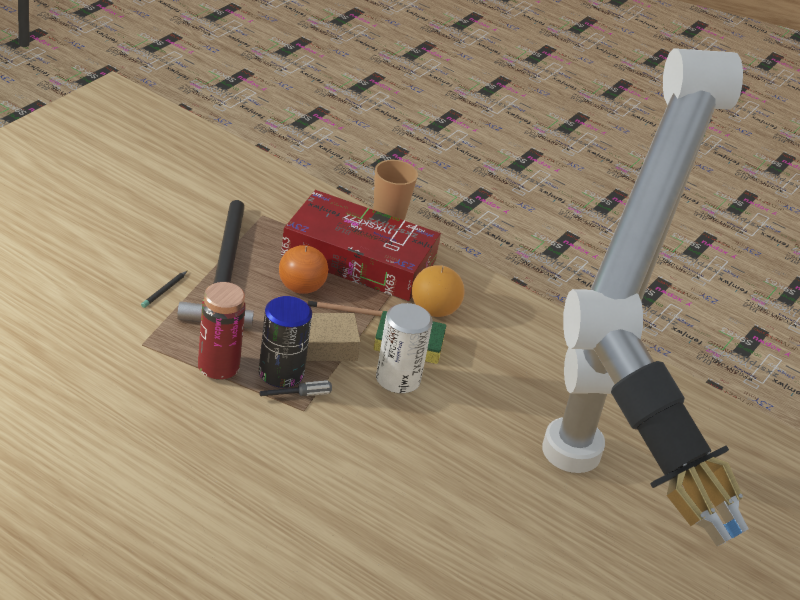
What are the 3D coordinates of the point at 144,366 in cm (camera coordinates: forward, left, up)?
(215.9, 36.4, -9.5)

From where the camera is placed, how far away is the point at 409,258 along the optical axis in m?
2.344

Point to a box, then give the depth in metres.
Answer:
(333, 337), 2.203 metres

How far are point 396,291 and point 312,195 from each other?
22.4cm

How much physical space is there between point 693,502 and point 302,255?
0.905 metres

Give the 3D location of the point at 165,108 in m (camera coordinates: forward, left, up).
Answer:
(2.684, 0.416, 0.340)

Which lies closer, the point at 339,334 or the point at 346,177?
the point at 339,334

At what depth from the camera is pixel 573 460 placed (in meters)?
2.093

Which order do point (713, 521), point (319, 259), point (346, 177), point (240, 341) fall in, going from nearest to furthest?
point (713, 521) < point (240, 341) < point (319, 259) < point (346, 177)

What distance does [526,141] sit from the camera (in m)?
3.985

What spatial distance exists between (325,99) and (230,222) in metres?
1.655

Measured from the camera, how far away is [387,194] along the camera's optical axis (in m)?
2.428

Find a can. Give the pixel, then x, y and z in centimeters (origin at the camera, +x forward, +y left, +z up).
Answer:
(285,341), at (210.1, 15.9, -5.8)

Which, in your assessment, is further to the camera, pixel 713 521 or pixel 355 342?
pixel 355 342

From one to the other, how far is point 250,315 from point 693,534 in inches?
27.93

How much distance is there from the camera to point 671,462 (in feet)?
5.160

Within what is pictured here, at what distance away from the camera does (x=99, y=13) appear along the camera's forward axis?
4.192 m

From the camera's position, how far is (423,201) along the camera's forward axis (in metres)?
3.707

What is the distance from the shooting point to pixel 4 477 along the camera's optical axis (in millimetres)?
1960
